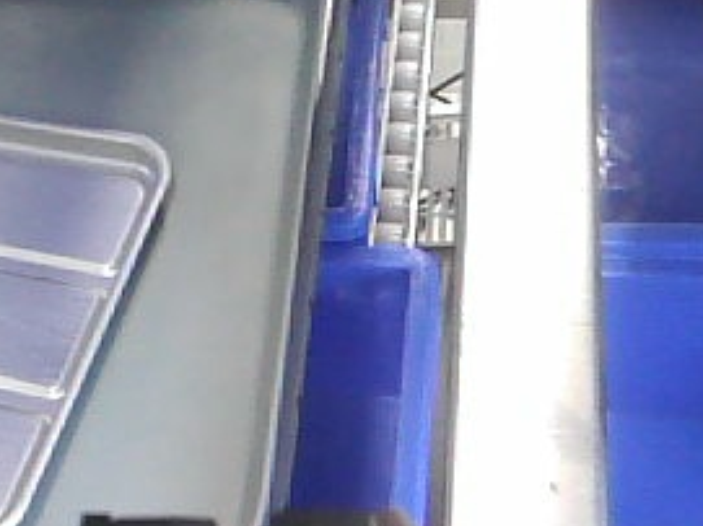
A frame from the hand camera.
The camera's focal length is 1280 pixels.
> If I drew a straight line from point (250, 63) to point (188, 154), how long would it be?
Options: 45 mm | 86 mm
45 mm
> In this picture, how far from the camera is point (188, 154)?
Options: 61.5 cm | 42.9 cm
42.9 cm
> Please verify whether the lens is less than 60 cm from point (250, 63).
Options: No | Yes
Yes
